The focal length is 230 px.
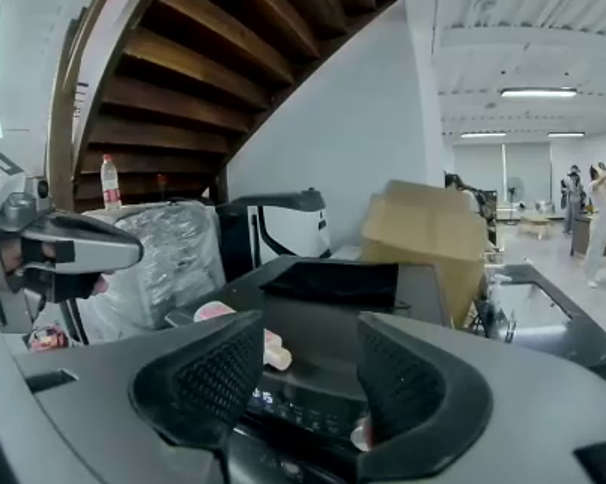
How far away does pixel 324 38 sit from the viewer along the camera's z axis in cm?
122.6

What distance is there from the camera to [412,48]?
1134 millimetres

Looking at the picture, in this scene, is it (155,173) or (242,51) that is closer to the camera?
(242,51)

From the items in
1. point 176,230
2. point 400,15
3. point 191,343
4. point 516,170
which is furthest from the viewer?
point 516,170

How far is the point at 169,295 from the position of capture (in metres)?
0.810

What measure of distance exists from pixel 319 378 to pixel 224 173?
2.076m

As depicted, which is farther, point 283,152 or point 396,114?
point 283,152

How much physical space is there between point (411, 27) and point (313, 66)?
0.813 meters

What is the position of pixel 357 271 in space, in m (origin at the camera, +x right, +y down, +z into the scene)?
(0.169, 0.095, 0.712)

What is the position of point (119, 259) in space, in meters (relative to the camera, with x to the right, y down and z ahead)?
(-0.167, 0.022, 0.181)

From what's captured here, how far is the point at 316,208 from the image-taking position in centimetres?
140.9

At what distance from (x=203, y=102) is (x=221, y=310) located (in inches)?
55.59

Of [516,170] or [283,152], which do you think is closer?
[283,152]

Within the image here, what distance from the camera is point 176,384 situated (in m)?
0.061

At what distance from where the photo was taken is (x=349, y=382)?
0.309m

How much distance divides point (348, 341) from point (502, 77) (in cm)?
385.3

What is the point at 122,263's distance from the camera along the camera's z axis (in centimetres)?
18.5

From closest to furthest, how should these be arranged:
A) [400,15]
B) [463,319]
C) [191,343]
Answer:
[191,343] < [463,319] < [400,15]

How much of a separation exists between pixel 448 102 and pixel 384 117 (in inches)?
113.06

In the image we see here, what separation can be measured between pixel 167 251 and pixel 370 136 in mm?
1425

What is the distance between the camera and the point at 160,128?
1248mm

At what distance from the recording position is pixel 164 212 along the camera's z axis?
0.757m

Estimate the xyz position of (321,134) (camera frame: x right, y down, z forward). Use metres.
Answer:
(0.131, -0.802, 1.569)
